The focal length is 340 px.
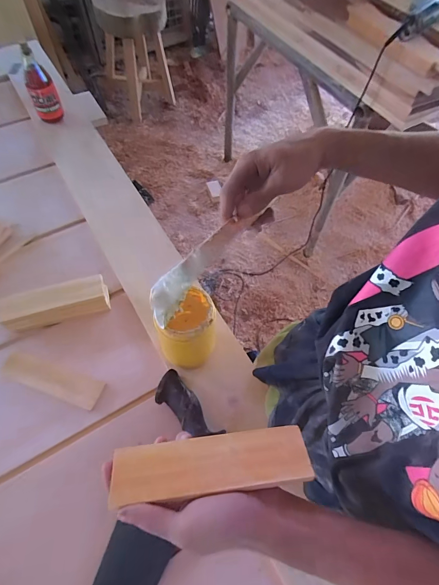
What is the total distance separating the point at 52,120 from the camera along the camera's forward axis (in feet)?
3.050

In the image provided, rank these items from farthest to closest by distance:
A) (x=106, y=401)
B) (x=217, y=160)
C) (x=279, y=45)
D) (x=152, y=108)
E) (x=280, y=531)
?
1. (x=152, y=108)
2. (x=217, y=160)
3. (x=279, y=45)
4. (x=106, y=401)
5. (x=280, y=531)

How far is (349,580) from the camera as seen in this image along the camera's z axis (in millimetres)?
269

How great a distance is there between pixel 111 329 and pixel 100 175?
1.304ft

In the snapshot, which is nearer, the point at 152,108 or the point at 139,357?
the point at 139,357

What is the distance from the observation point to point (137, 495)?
288 millimetres

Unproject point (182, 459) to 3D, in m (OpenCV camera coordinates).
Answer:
(-0.034, 0.155, 0.308)

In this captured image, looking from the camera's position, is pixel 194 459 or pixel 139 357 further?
pixel 139 357

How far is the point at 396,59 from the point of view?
92.2 cm

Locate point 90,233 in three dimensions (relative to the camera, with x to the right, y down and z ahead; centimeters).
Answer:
(-29.0, -13.3, 75.8)

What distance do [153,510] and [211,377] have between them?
0.316 metres

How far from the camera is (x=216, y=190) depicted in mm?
1930

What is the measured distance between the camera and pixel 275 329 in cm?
154.5

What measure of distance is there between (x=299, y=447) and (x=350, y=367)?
0.094 metres

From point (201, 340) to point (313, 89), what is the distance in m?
1.111

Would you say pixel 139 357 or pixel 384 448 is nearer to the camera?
pixel 384 448

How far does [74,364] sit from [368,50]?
1.226 m

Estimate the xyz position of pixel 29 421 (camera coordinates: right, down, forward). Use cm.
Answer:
(-31.0, 21.1, 54.6)

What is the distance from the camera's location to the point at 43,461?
516 mm

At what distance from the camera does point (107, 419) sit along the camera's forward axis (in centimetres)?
56.2

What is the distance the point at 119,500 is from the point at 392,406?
26.9 centimetres

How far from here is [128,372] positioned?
601 mm

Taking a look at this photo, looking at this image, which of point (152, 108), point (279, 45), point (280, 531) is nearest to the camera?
point (280, 531)
